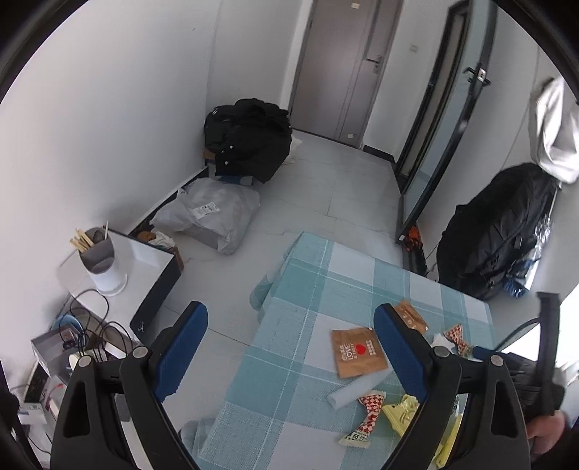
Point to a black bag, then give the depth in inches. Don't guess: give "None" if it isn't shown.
(249, 141), 33.8 inches

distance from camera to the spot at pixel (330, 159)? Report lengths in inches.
68.7 inches

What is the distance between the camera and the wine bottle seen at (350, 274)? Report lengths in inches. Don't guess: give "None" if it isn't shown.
None

